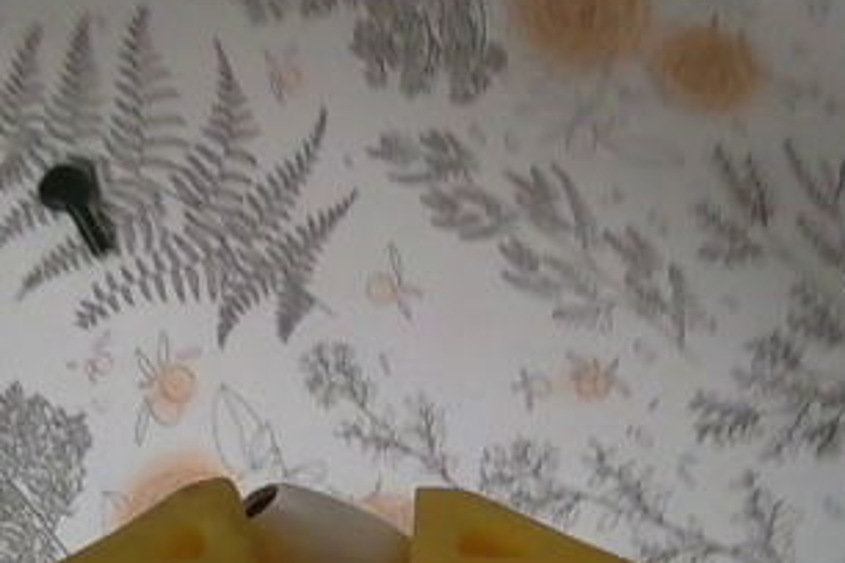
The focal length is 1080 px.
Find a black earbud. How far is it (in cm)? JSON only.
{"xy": [78, 200], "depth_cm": 33.6}
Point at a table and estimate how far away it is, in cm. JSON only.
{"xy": [807, 304], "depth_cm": 29.6}
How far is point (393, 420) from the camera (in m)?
0.307
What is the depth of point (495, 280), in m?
0.313
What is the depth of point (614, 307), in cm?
30.5
